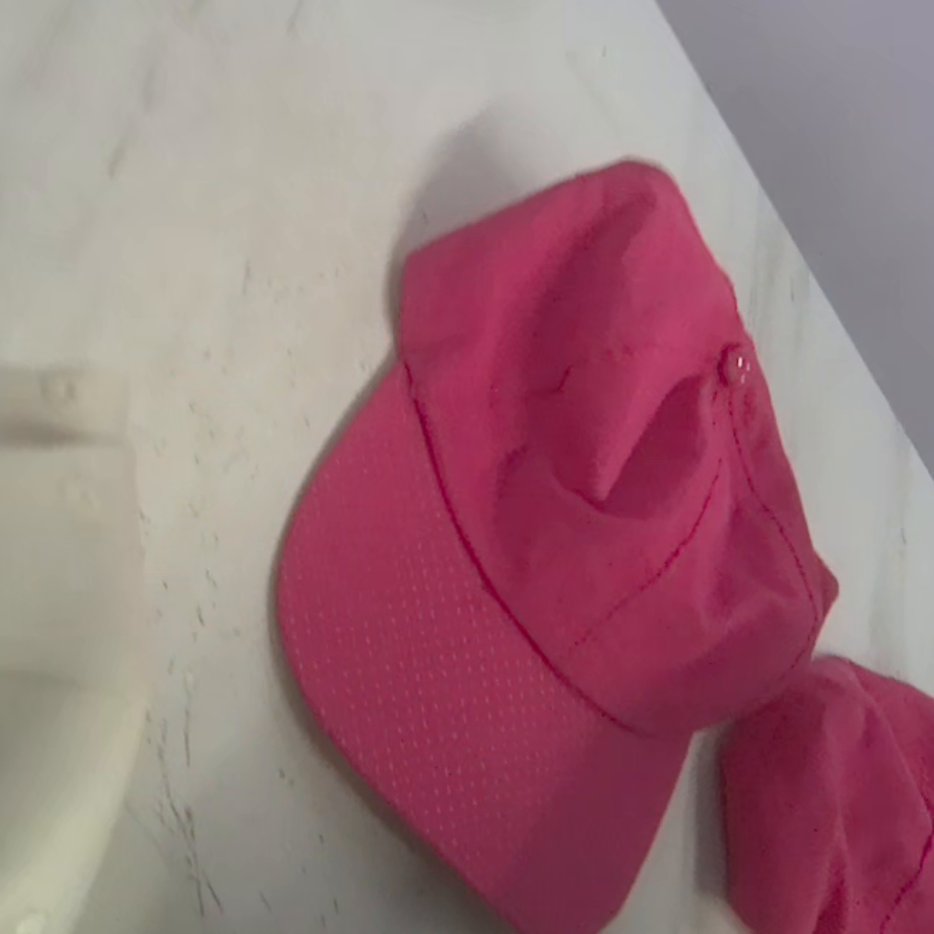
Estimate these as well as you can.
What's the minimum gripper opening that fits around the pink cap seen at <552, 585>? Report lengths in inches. 6.8 in or so.
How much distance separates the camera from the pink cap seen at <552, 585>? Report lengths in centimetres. The depth is 30.3 cm.
